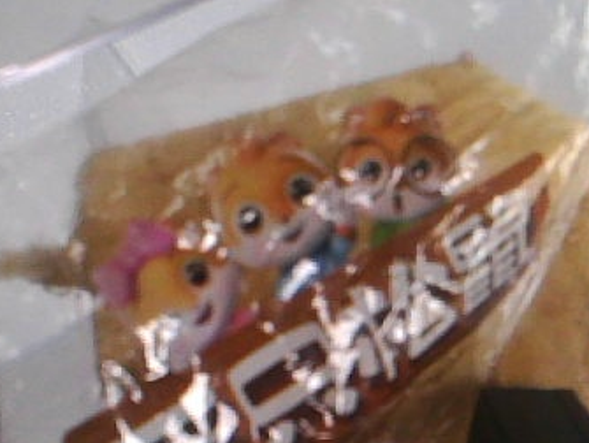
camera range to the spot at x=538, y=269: 121 mm
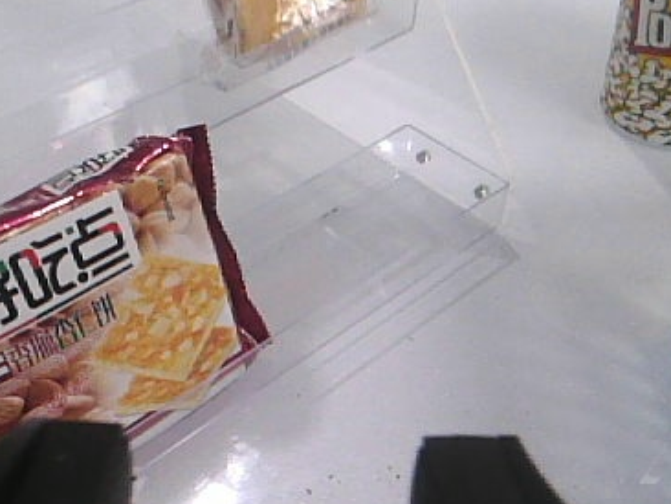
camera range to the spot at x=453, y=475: 104 mm
